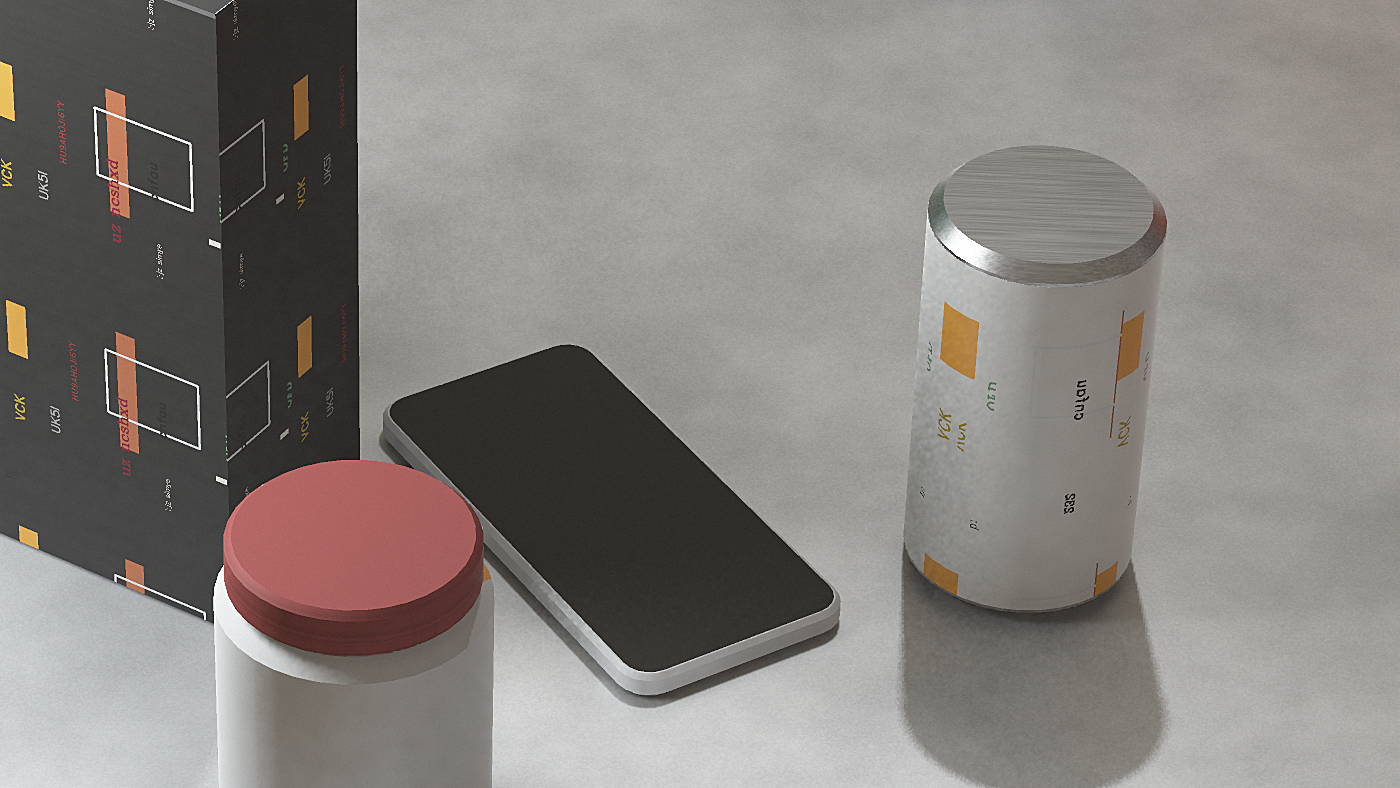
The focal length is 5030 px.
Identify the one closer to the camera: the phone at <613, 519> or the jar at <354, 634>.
Closer: the jar
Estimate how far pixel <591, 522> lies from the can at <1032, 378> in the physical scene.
It comes to 0.15 m.
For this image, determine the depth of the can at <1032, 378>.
Close to 1.38 m.
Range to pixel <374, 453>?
Close to 1.48 m.
